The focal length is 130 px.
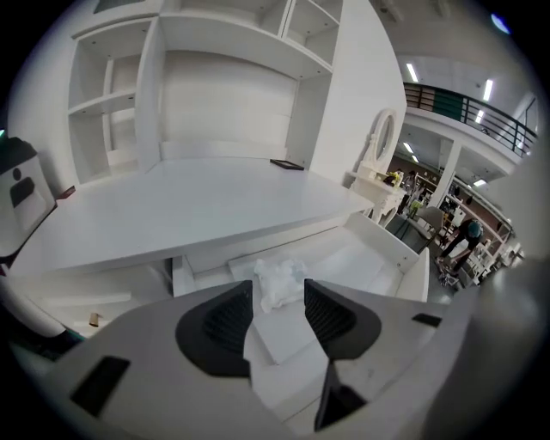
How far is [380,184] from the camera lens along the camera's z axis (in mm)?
1028

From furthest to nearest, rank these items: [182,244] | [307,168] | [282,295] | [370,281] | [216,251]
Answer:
[307,168] → [370,281] → [216,251] → [282,295] → [182,244]

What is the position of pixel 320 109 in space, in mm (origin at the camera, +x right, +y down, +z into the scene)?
(202, -524, 494)

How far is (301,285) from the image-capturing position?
212 mm

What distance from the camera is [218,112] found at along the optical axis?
488 millimetres

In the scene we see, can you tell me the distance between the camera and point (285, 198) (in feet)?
0.917

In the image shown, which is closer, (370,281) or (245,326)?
(245,326)

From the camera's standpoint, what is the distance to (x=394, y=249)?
0.333 metres

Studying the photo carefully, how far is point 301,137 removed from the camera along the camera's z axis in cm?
64.0

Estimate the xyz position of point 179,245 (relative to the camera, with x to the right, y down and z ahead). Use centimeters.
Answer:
(-10.9, 2.9, 12.2)

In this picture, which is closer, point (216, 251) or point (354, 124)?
point (216, 251)

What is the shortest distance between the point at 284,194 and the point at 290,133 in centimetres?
62.1

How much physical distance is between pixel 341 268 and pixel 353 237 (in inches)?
7.05

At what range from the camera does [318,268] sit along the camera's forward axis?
277 millimetres

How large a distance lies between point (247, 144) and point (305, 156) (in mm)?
316

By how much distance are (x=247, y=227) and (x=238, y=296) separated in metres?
0.101

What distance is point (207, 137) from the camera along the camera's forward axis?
0.527 meters
